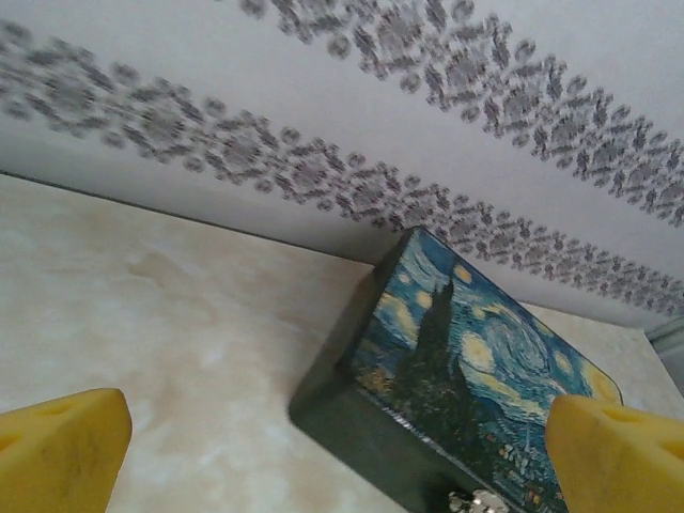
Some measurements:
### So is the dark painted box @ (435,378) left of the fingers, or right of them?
Right

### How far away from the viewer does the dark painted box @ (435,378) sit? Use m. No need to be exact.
0.27 meters

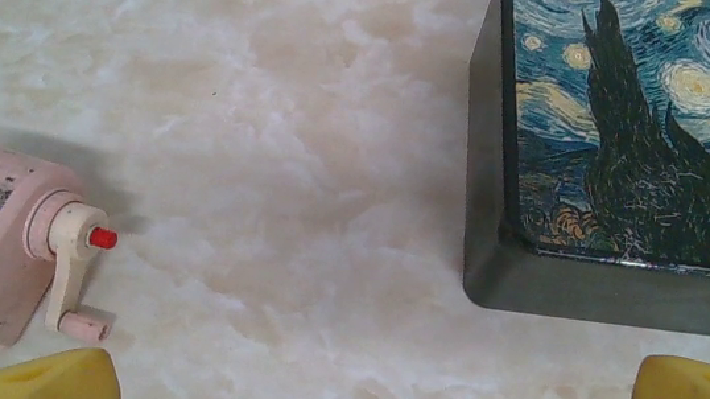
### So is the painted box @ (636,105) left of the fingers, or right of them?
Right

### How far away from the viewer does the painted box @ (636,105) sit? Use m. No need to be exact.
0.23 meters

